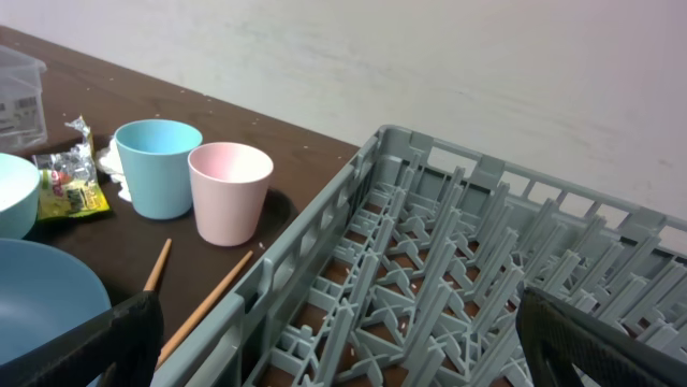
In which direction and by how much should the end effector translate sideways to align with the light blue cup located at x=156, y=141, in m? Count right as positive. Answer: -0.192
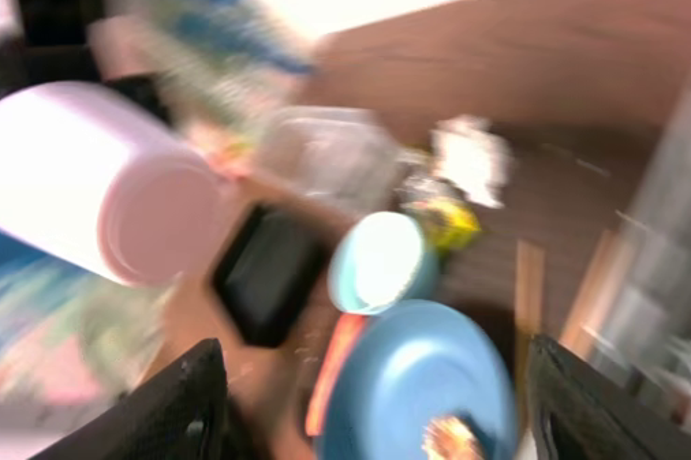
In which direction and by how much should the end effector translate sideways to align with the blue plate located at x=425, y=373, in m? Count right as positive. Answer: +0.042
